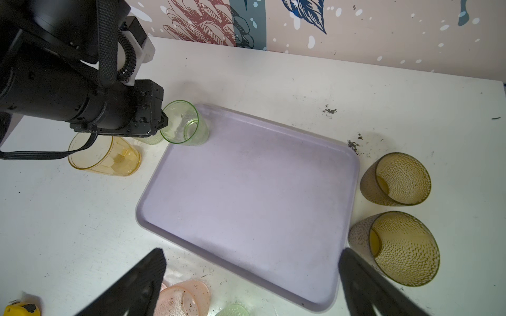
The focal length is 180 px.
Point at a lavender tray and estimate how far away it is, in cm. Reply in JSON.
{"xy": [246, 205], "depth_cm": 33.9}
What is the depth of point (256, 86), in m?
0.432
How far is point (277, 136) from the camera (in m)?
0.379
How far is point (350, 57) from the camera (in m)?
0.436
